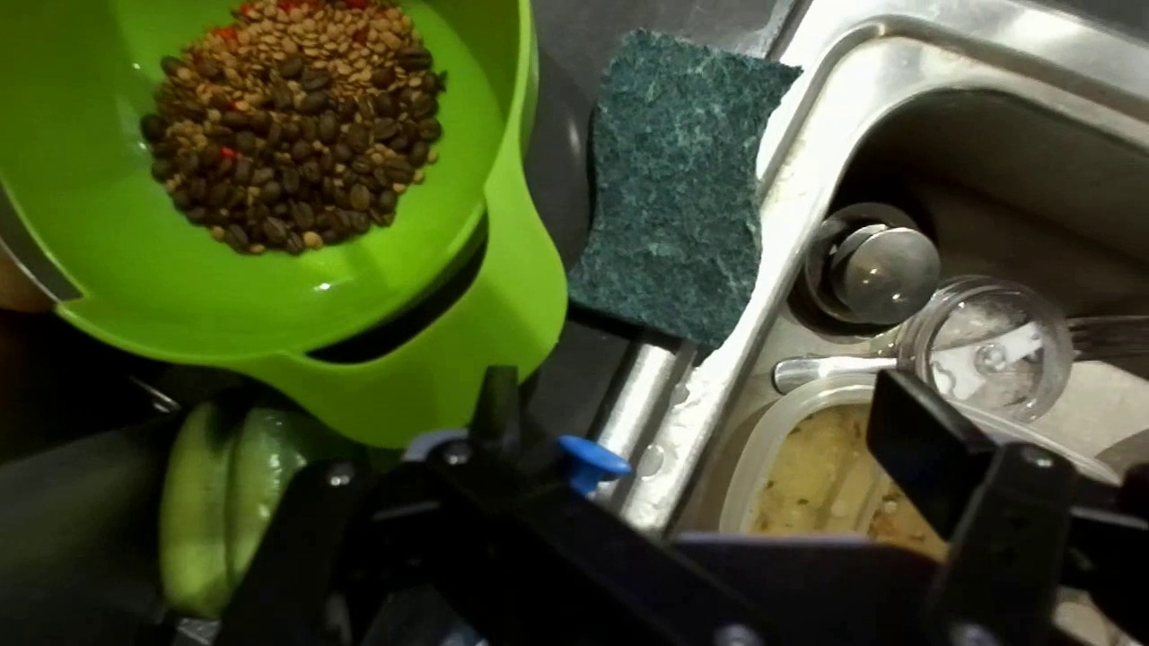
What size is the dark green sponge seen at 664,272 along its longest edge, in cm? Leave out the unit.

10.5

How much is the width of the dark green sponge seen at 664,272, in cm? Leave out the unit.

6.1

